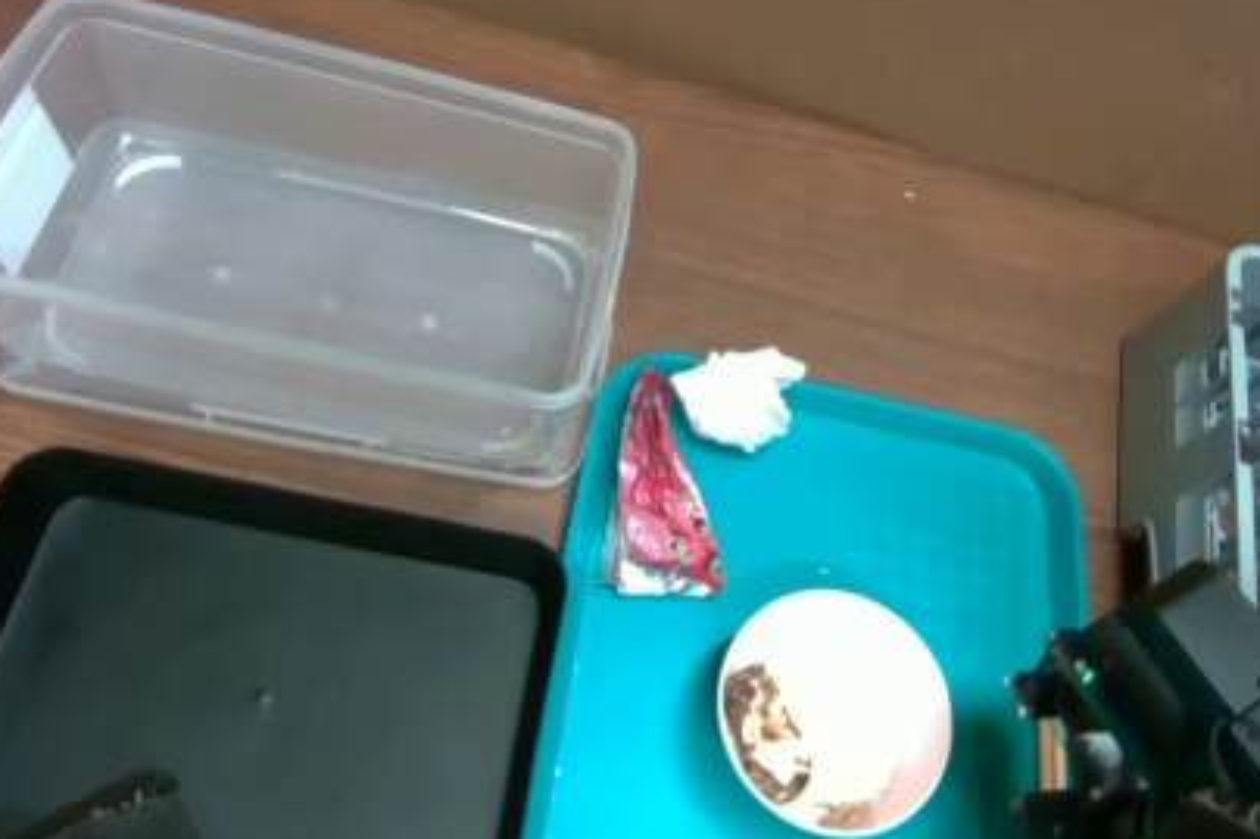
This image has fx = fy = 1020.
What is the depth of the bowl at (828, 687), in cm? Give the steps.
Real size ~ 12.3 cm
Opposite edges: (832, 591), (832, 837)
Size in the image = 837 - 591 = 246 px
Depth = focal length * real size / size in the image = 1020 * 12.3 / 246 = 51.0 cm
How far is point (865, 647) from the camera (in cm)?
53.4
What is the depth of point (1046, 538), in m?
0.620
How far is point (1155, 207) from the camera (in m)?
0.752
